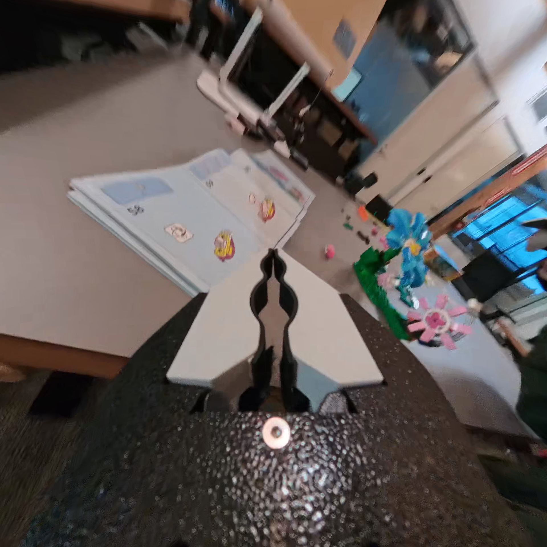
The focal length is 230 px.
**Roughly how far is the spot at (470, 41) from the spot at (497, 257) in the actual scene?**
3.15 m

**Camera-to-spot at (410, 250) range?**
0.33 m

**More than 1 m between the camera and the spot at (497, 257)?**
yes

**Depth-wise, how much farther is the spot at (471, 140) than the spot at (470, 41)?**
0.86 m

**Depth-wise, the spot at (474, 338) or the spot at (395, 114): which comes first?**
the spot at (474, 338)

**How far is the spot at (516, 137) from me, looking through this camera?**
3.88 m

**how far is it the spot at (395, 114) to the spot at (410, 250)**
4.49 m

